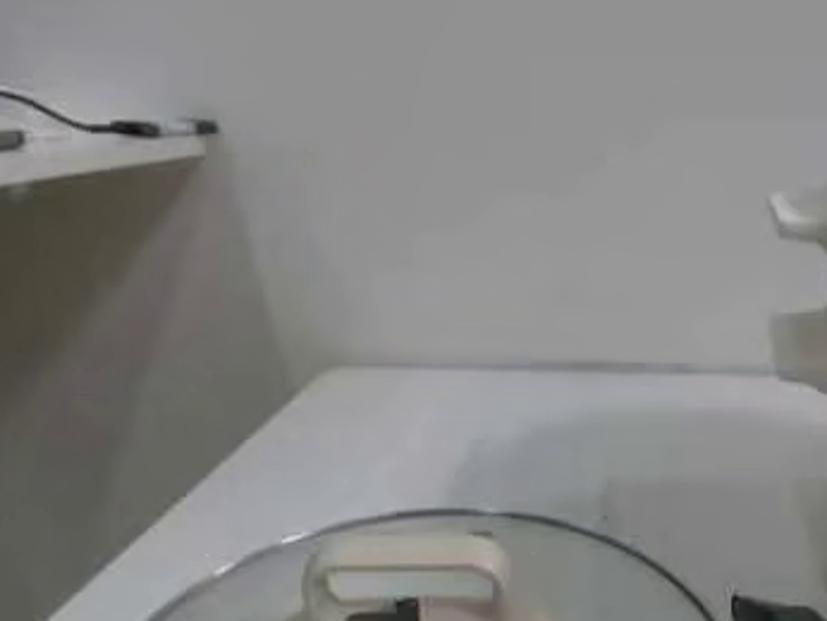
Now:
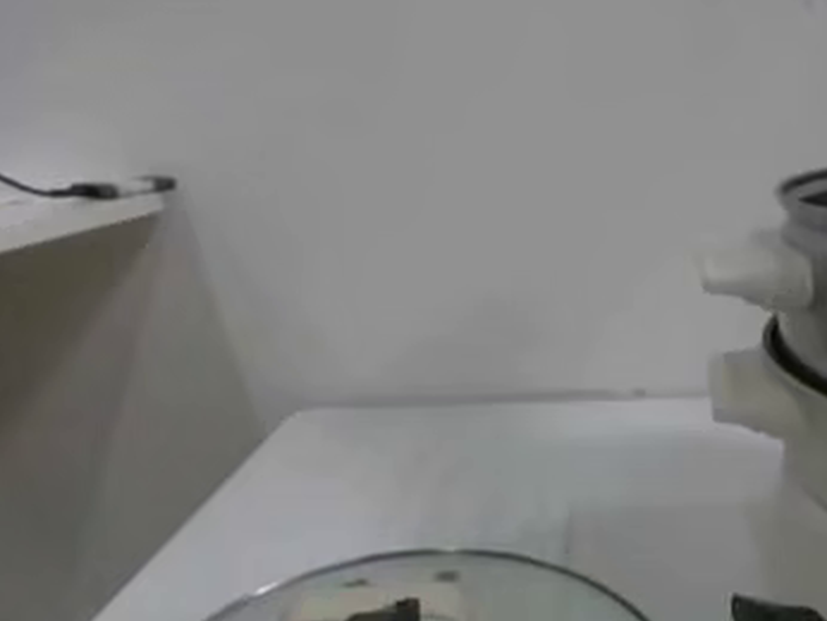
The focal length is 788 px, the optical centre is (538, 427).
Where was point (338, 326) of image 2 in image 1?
[375, 281]
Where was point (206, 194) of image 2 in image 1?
[247, 139]
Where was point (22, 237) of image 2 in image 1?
[61, 167]
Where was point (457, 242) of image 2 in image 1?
[503, 199]
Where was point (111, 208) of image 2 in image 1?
[151, 147]
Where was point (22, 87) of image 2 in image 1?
[68, 20]
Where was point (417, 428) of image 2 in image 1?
[451, 389]
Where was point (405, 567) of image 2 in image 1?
[438, 524]
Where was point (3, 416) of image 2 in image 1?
[36, 358]
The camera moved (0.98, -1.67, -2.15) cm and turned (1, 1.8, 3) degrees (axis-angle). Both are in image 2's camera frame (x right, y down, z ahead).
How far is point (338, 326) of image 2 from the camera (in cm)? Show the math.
In image 1: (375, 281)
Lens distortion: small
Without the rotation = (375, 281) rotated by (-1, -1.8, -3) degrees = (342, 304)
Disparity in y = 304 - 326 = -22 px
Pixels from centre = 304 - 427 = -123 px
Depth = (focal length × move down - pixels from centre × move ahead) / disparity = (788 × (-1.67) - (-123) × (-2.15)) / (-22) = (-1315.96 - 264.45) / (-22) = -1580.41 / (-22) = 71.8 cm
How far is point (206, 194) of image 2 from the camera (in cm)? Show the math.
In image 1: (247, 139)
Lens distortion: small
Without the rotation = (247, 139) rotated by (-1, -1.8, -3) degrees = (206, 167)
Disparity in y = 167 - 194 = -27 px
Pixels from centre = 167 - 427 = -260 px
Depth = (focal length × move down - pixels from centre × move ahead) / disparity = (788 × (-1.67) - (-260) × (-2.15)) / (-27) = (-1315.96 - 559) / (-27) = -1874.96 / (-27) = 69.4 cm
